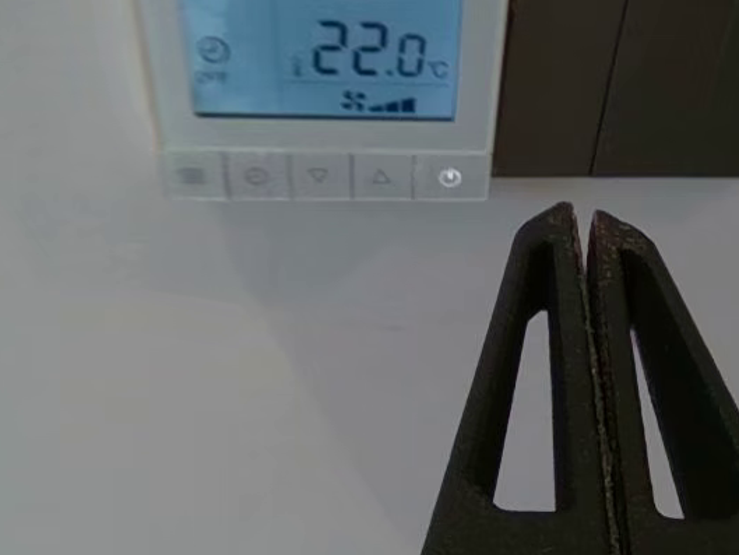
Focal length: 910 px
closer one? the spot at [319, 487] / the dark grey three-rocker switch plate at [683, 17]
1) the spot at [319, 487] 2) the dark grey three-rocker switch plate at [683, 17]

2

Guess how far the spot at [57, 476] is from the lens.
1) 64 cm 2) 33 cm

2

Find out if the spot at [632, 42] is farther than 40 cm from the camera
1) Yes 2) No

2

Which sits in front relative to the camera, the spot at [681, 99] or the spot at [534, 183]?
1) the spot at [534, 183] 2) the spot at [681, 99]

2

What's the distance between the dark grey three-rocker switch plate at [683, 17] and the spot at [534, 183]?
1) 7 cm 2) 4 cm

1

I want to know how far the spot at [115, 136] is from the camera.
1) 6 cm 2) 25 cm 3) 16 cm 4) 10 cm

2

